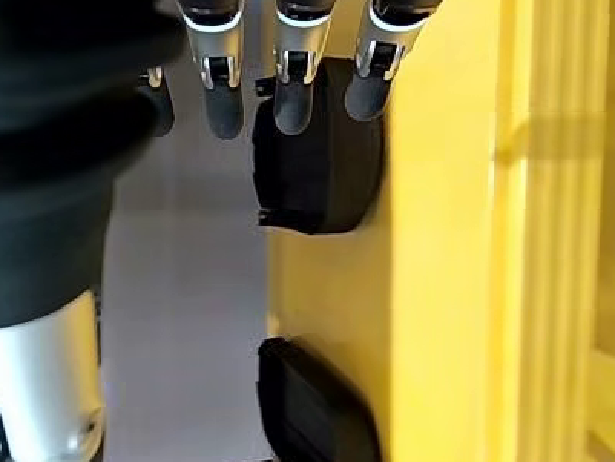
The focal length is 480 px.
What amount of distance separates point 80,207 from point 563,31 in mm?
225

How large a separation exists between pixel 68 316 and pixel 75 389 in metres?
0.014

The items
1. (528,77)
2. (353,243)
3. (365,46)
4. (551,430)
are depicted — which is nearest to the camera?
(365,46)

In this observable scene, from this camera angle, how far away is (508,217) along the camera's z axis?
23.1 centimetres

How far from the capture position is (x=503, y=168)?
0.230 meters

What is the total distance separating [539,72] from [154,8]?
201 mm

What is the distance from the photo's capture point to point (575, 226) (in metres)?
0.224

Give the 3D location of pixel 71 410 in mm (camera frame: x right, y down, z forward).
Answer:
(-38, 28, 76)

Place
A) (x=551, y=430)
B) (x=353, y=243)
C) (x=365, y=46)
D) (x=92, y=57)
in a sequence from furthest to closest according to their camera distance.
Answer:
1. (x=353, y=243)
2. (x=551, y=430)
3. (x=365, y=46)
4. (x=92, y=57)

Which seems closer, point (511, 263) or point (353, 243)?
point (511, 263)

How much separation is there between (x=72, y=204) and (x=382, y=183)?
333mm

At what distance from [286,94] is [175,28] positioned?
0.378 ft

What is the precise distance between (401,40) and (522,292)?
0.453 ft

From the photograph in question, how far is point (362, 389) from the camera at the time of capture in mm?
443

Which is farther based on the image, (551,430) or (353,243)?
(353,243)

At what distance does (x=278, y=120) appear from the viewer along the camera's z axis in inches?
7.17

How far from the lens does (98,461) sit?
0.087 metres

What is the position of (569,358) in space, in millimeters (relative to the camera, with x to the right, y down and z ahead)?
(120, 58, 235)

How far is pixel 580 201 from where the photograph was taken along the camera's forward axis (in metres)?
0.223

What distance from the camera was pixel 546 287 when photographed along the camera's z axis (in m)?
0.227

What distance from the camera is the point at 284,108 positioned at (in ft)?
0.585

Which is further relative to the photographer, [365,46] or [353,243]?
[353,243]

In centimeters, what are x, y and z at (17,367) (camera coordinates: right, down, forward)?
(-4.1, 2.0, 6.8)
